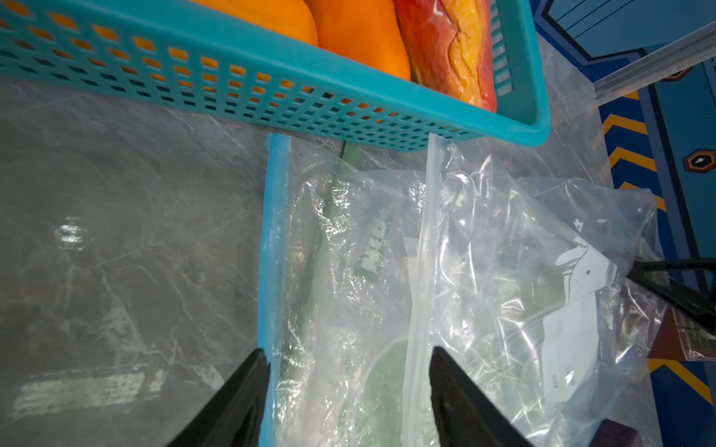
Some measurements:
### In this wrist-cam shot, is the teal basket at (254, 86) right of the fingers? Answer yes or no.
No.

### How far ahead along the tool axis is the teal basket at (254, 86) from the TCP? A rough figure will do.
The teal basket at (254, 86) is 7 centimetres ahead.

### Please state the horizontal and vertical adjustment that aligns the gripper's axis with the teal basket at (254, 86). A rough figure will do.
Move the gripper 5 centimetres to the left and 9 centimetres up.

